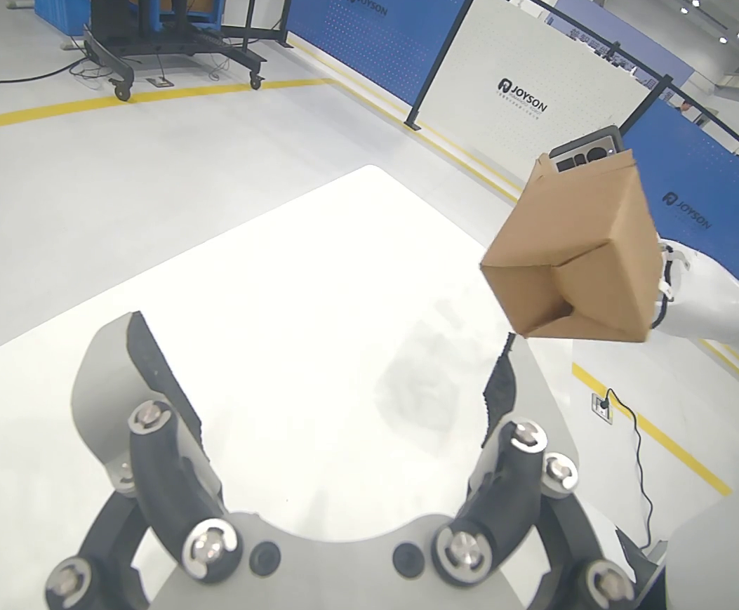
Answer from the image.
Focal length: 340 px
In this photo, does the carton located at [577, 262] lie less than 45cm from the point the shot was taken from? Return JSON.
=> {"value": true}
